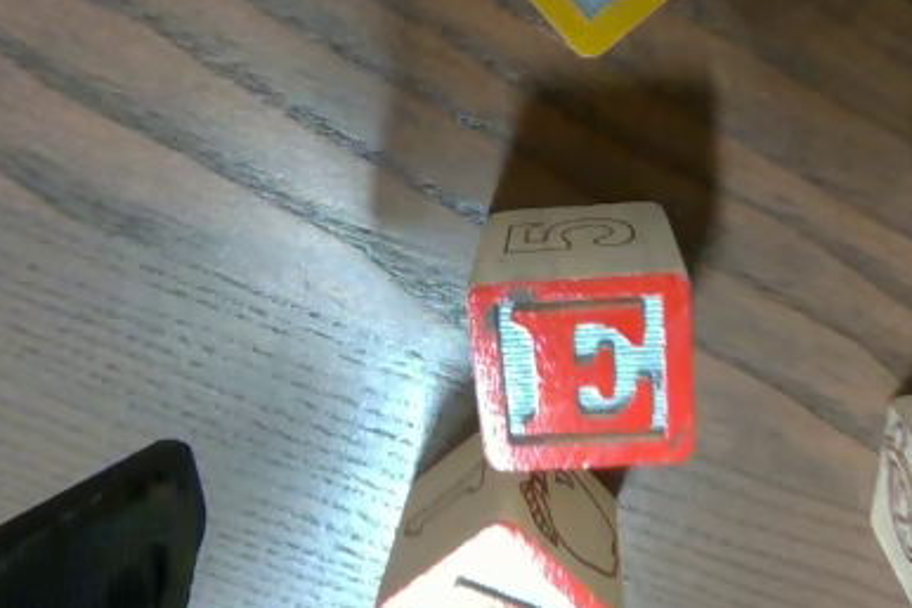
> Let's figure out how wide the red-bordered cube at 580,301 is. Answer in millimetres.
Approximately 29 mm
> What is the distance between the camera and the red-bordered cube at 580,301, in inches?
Approximately 4.0 in
